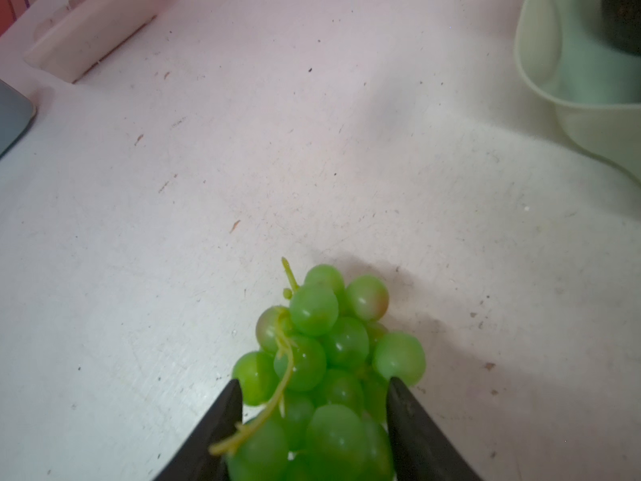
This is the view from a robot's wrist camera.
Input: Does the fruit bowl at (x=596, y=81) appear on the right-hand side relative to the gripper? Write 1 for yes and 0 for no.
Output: 1
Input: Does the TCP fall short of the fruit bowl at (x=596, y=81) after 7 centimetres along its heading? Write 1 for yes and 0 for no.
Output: 1
